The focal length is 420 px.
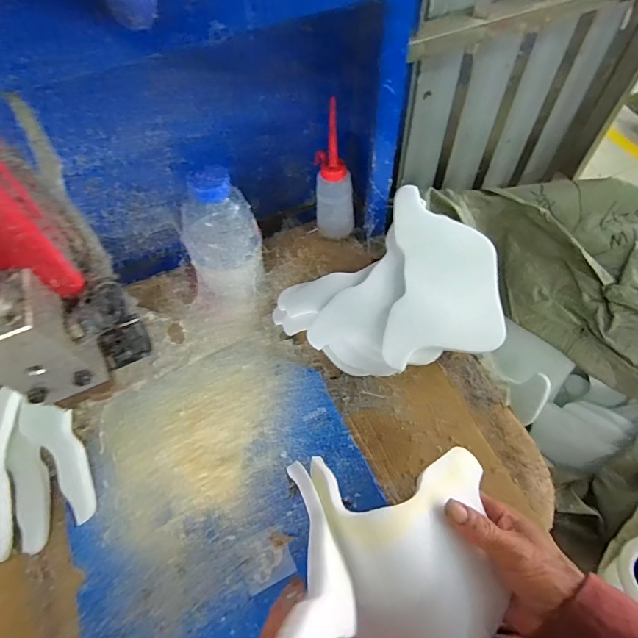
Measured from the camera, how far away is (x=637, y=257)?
2.150 feet

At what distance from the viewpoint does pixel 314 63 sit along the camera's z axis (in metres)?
0.478

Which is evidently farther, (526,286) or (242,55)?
(526,286)

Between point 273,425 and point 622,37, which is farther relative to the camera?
point 622,37

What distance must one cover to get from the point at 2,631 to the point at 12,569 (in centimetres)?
4.9

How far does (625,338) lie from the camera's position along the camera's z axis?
0.637 m

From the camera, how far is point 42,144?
0.296 meters

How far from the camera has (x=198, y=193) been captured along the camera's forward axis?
422 mm

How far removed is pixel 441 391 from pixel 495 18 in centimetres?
49.8

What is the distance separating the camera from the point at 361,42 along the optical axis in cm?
47.3

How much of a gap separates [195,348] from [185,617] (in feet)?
0.911

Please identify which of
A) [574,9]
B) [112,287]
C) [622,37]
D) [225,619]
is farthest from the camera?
[622,37]

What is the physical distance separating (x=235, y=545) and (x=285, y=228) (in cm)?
41.3

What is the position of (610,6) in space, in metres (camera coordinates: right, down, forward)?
(0.435, -0.467, 0.622)

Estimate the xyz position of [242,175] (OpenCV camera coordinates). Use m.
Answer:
(-0.102, -0.190, 0.552)

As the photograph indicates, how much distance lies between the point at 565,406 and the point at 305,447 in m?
0.511

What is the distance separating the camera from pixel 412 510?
1.094ft

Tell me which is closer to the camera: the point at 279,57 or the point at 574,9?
the point at 279,57

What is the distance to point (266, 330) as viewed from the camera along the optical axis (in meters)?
0.528

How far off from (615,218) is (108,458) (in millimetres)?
859

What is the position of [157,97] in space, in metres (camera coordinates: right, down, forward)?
(-0.170, -0.234, 0.440)

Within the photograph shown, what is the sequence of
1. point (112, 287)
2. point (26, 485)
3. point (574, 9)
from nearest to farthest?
point (112, 287), point (26, 485), point (574, 9)

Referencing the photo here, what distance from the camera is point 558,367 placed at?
0.706 meters
